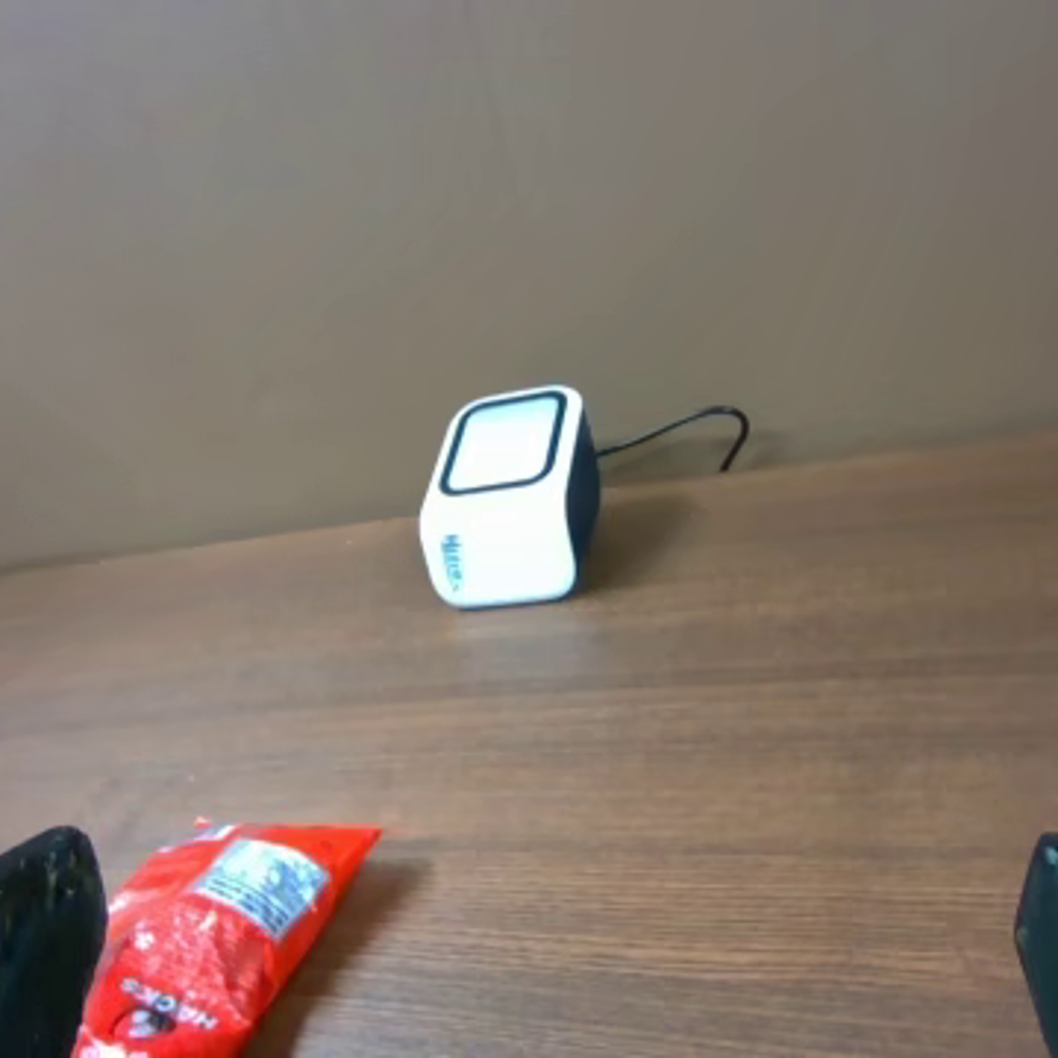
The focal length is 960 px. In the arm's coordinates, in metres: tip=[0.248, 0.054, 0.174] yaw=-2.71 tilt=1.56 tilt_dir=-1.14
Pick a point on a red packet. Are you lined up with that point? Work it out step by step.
Red packet: pixel (221, 909)
Where the gripper would land if lowered straight down: below the image
Offset right in the image: about -0.160 m
Offset up in the image: about 0.166 m
Image right, in the arm's axes = (cos(yaw), sin(yaw)) = (cos(-2.71), sin(-2.71)) = (-0.908, -0.418)
Image up, in the arm's axes = (-sin(yaw), cos(yaw)) = (0.418, -0.908)
Move = offset right * image right + offset up * image up = -0.160 * (-0.908, -0.418) + 0.166 * (0.418, -0.908) = (0.215, -0.084) m
Target = tip + move = (0.248, 0.054) + (0.215, -0.084) = (0.463, -0.030) m
Distance to move = sqrt(0.215^2 + (-0.084)^2) = 0.231 m
Lined up (within 0.02 m)? 0.231 >= 0.02, so no
